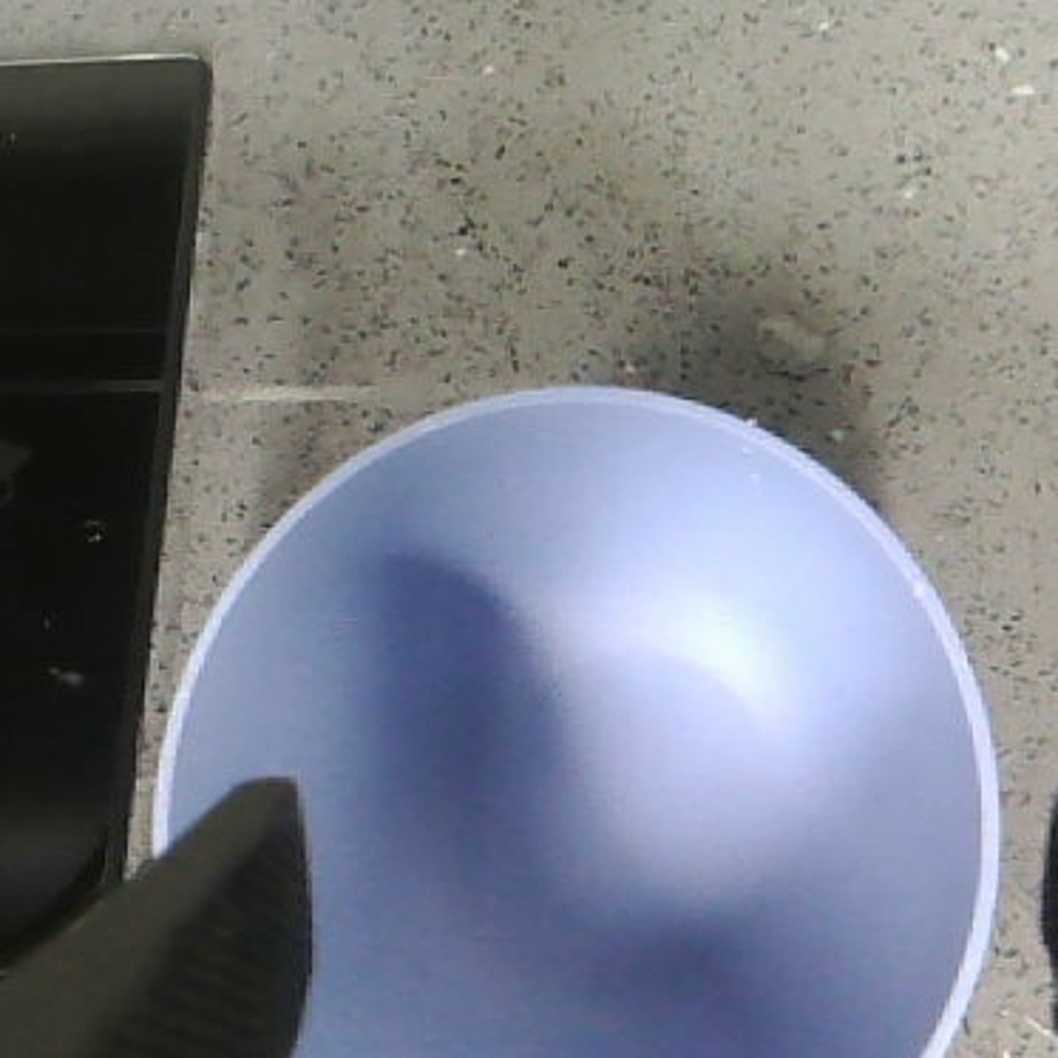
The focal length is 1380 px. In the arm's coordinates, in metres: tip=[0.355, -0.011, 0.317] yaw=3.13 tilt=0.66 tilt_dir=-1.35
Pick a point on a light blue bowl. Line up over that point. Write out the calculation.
Light blue bowl: pixel (591, 804)
Going straight down, the gripper lands at: (841, 873)
Error right in the image: about -0.054 m
Error up in the image: about 0.016 m
Image right, in the arm's axes = (cos(yaw), sin(yaw)) = (cos(3.13), sin(3.13)) = (-1.000, 0.012)
Image up, in the arm's axes = (-sin(yaw), cos(yaw)) = (-0.012, -1.000)
Move = error right * image right + error up * image up = -0.054 * (-1.000, 0.012) + 0.016 * (-0.012, -1.000) = (0.054, -0.017) m
Target = tip + move = (0.355, -0.011) + (0.054, -0.017) = (0.409, -0.028) m
Length of the move = sqrt(0.054^2 + (-0.017)^2) = 0.057 m
Lined up already (within 0.02 m)? 0.057 >= 0.02, so no
